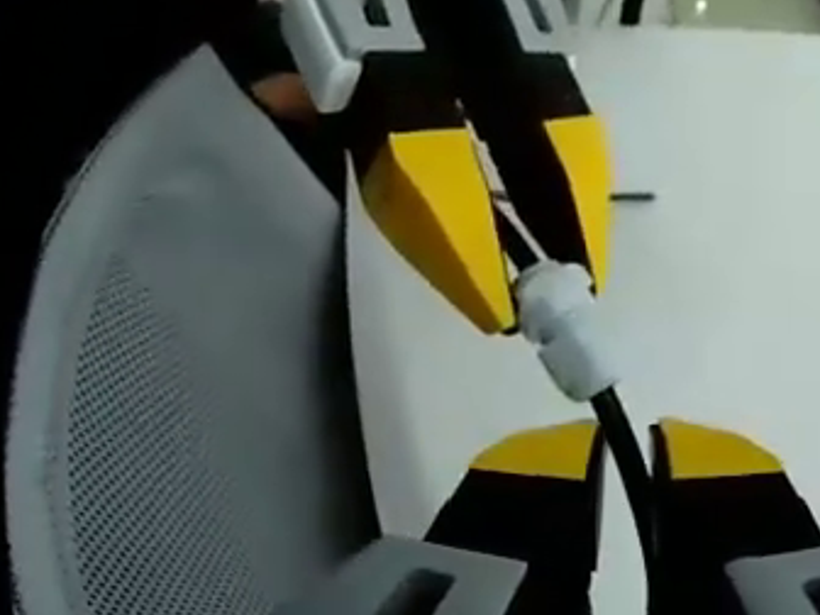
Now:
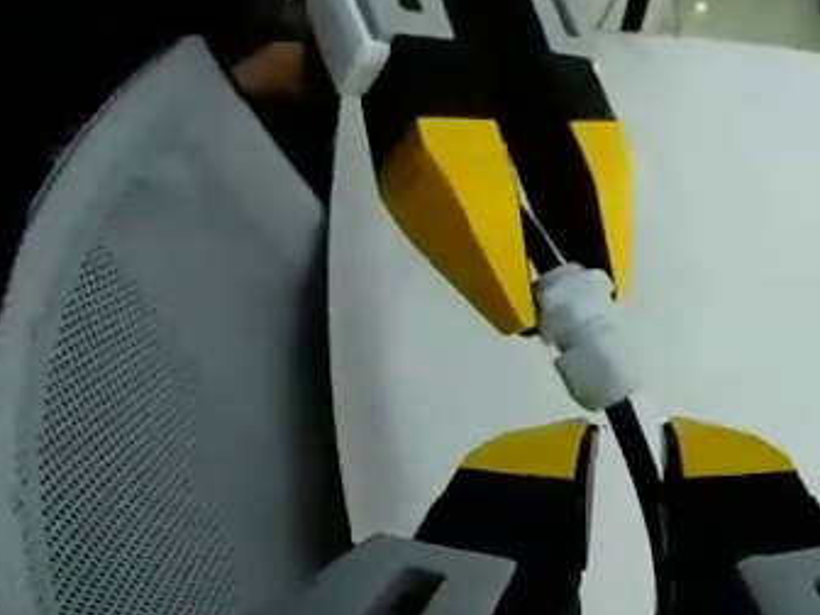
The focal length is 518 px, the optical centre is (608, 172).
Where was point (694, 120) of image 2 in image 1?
[696, 110]
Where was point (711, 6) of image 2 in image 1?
[710, 2]
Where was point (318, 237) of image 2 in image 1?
[337, 241]
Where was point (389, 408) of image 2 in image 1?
[413, 401]
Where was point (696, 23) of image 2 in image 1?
[696, 19]
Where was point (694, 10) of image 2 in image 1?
[695, 8]
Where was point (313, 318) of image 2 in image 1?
[335, 320]
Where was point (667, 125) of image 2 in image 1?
[670, 116]
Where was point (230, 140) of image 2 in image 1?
[246, 151]
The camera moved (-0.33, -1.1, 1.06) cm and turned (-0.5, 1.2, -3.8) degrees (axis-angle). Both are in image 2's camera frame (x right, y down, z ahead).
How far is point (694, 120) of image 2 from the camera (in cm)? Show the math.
Match in image 1: (696, 110)
Lens distortion: small
With the camera's turn undone = (696, 110) rotated by (0.5, -1.2, 3.8) degrees = (689, 111)
Disparity in y = 111 - 120 = -9 px, too small to triangulate
Depth by eye: about 52.7 cm
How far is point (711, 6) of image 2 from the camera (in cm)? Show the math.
Match in image 1: (710, 2)
Lens distortion: too large to triangulate
Depth by eye: about 286.0 cm
